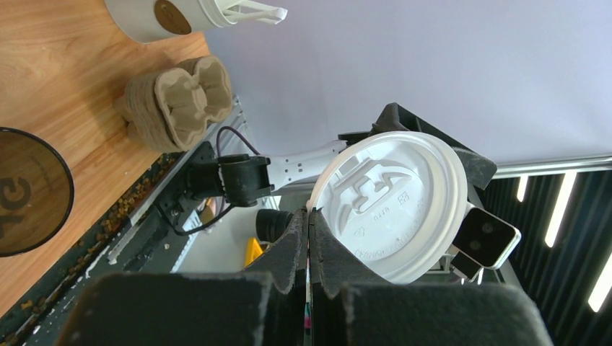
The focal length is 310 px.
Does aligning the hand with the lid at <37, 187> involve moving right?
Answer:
No.
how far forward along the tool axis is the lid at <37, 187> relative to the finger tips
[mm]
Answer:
64
